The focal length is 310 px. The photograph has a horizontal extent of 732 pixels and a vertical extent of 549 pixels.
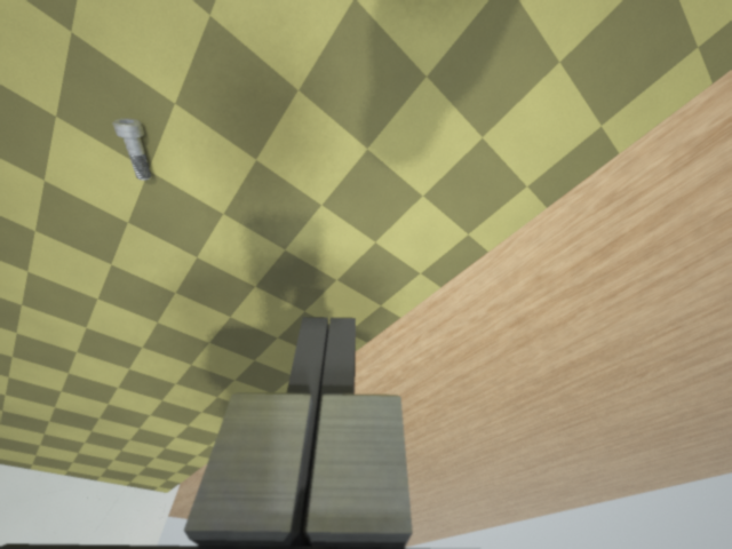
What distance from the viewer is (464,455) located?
230.1 centimetres

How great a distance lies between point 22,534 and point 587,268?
1.460m

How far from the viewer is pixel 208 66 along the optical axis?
114 millimetres

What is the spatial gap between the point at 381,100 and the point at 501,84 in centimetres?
4.6

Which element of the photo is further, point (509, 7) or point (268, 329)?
point (268, 329)

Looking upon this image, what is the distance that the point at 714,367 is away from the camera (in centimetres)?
158.5

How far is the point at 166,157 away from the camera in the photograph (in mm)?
135

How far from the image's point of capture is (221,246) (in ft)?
0.546

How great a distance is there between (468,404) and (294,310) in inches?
73.22

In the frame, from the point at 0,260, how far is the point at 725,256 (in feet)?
5.778

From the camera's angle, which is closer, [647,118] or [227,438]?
[227,438]

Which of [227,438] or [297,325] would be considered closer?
[227,438]

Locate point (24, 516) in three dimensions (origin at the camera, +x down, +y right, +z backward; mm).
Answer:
(270, -381, -348)

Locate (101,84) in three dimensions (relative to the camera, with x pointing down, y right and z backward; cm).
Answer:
(-7.2, -10.0, -11.7)

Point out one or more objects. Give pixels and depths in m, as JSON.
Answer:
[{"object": "bolt", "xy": [134, 145], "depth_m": 0.125}]

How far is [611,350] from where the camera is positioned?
1.474 m

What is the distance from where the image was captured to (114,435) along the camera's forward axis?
1.028ft

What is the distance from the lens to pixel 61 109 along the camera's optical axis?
0.123 m
